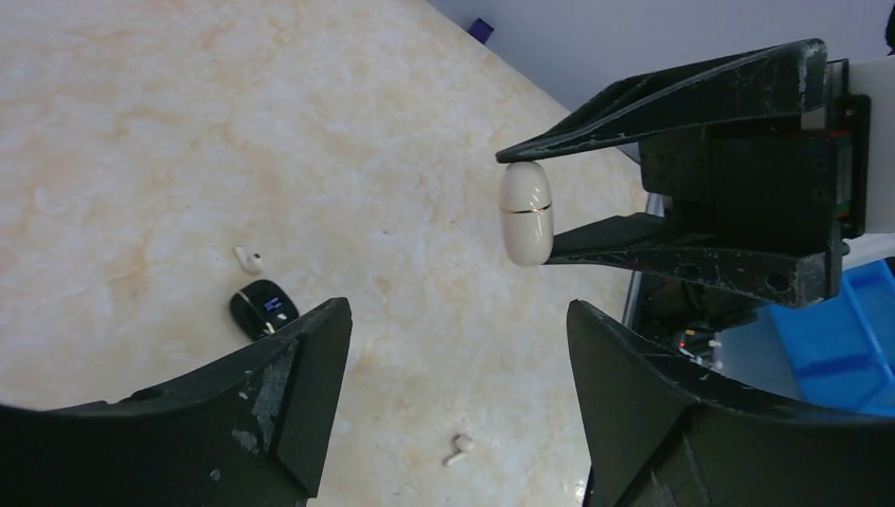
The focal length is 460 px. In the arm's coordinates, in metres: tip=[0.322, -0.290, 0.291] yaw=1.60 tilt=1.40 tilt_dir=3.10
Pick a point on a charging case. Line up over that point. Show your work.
Charging case: at (526, 227)
Spot straight below the gripper: (324, 430)
Error right in the image ≈ 0.034 m
Error up in the image ≈ 0.046 m
Image right, in the arm's axes = (cos(yaw), sin(yaw)) = (cos(1.60), sin(1.60)) = (-0.029, 1.000)
Image up, in the arm's axes = (-sin(yaw), cos(yaw)) = (-1.000, -0.029)
Move = error right × image right + error up × image up = 0.034 × (-0.029, 1.000) + 0.046 × (-1.000, -0.029) = (-0.047, 0.033) m
New position = tip + move = (0.322, -0.290) + (-0.047, 0.033) = (0.275, -0.257) m
Distance to move = √((-0.047)² + 0.033²) = 0.057 m
Already lined up (within 0.02 m)? 0.057 ≥ 0.02, so no
